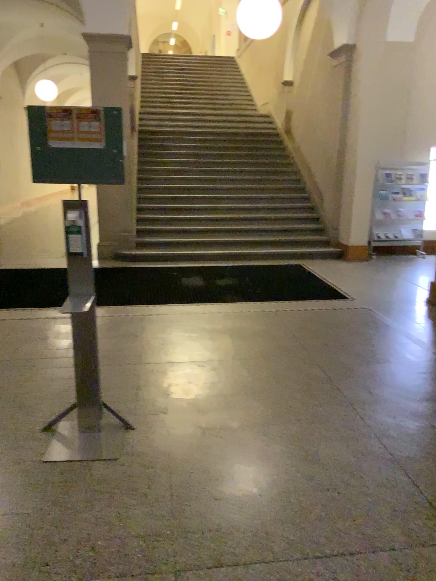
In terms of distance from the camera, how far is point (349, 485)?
7.73 feet

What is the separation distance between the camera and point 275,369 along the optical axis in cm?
367

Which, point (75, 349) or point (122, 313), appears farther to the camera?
point (122, 313)

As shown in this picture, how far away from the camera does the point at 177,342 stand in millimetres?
4184

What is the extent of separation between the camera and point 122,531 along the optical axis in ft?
6.72

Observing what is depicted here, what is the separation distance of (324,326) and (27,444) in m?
2.88

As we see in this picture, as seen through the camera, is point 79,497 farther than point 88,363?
No

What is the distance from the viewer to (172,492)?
2287 millimetres

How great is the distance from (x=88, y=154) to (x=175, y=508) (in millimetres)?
1858

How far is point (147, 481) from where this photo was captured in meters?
2.37

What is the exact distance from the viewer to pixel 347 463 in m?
2.53

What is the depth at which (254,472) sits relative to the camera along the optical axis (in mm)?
2453

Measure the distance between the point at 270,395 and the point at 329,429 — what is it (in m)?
0.53

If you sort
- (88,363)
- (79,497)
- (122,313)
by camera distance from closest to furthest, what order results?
(79,497) → (88,363) → (122,313)

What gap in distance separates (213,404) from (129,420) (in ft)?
1.82

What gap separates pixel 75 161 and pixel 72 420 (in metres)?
1.51

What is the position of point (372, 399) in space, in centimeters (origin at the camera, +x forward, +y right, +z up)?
(321, 104, -77)

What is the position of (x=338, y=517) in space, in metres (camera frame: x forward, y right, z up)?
(2.15, 0.54, -1.04)

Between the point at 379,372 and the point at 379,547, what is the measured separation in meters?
1.78

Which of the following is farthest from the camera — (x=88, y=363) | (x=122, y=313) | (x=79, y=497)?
(x=122, y=313)

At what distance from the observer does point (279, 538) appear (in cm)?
202

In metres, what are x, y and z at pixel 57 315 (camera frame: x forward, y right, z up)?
(4.91, -1.63, -0.32)
